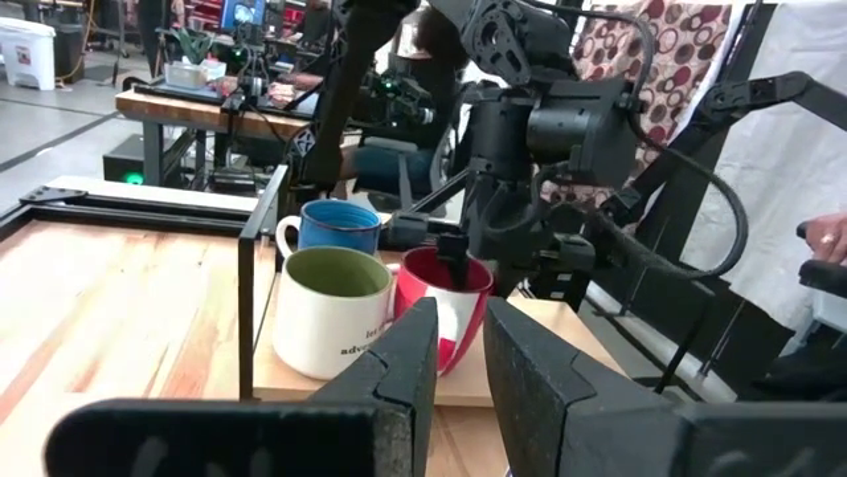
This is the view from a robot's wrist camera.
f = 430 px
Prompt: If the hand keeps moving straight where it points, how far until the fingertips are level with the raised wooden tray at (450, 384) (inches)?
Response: 9.6in

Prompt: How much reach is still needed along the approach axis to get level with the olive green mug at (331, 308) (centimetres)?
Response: 20.9cm

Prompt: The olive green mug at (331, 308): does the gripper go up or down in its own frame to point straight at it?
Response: Down

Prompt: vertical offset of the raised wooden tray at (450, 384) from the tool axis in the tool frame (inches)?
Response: Down 8.5in

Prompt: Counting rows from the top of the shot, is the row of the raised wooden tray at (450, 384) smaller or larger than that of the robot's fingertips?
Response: Larger

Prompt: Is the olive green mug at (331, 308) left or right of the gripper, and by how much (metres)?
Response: Left 0.087m

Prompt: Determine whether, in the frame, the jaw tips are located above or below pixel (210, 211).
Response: Below

